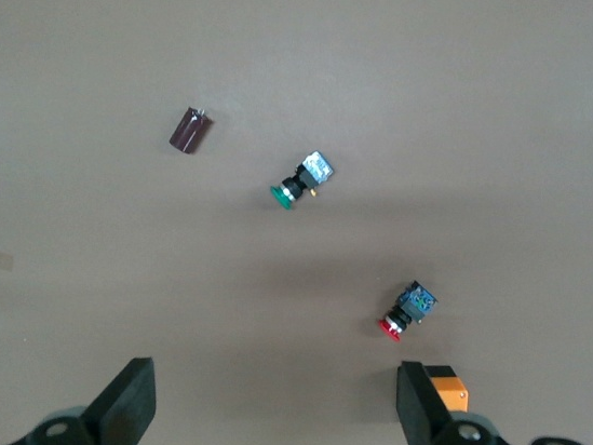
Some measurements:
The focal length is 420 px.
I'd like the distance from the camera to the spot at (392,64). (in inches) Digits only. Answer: 19.9
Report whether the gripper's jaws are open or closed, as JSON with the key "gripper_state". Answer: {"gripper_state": "open"}
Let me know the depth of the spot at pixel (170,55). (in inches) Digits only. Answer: 20.2
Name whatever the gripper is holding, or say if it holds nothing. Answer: nothing
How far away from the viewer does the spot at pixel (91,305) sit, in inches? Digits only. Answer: 22.8
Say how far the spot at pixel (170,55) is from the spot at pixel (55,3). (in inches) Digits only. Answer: 5.9
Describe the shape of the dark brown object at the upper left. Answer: a short cylinder
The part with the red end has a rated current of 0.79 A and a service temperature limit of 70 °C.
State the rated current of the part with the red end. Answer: 0.79 A
